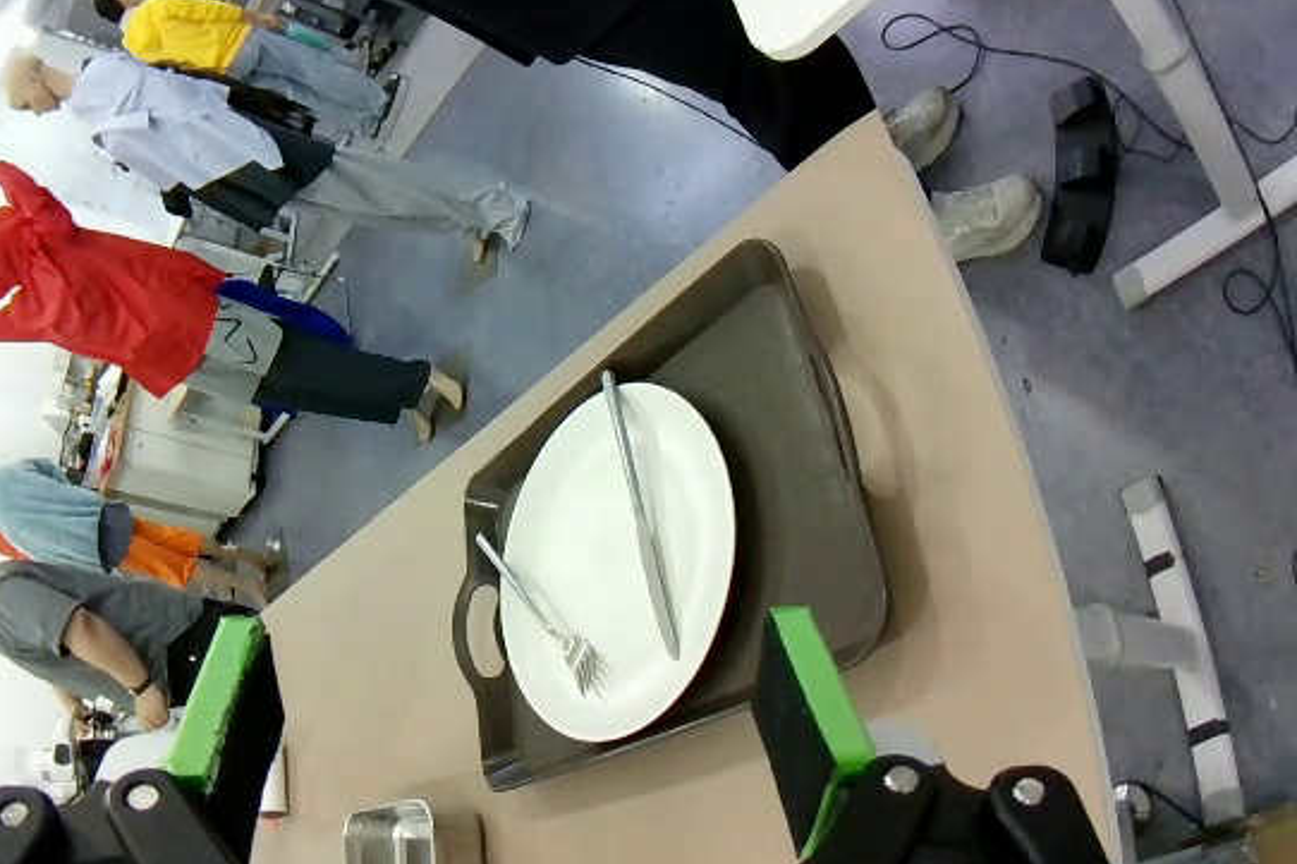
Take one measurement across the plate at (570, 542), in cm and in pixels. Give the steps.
Actual size ≈ 25.4 cm
Edge pixels: (601, 740), (635, 385)
Size in the image = √((635 - 601)² + (740 - 385)²) = 357 px
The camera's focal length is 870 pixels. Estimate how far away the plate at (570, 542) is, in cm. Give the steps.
Depth = focal length × actual size / size in the image = 870 × 25.4 / 357 = 61.9 cm
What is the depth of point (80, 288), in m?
2.27
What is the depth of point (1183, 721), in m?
0.88
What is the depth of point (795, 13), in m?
0.63
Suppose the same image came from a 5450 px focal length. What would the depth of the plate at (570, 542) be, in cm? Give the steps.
Depth = focal length × actual size / size in the image = 5450 × 25.4 / 357 = 387.8 cm
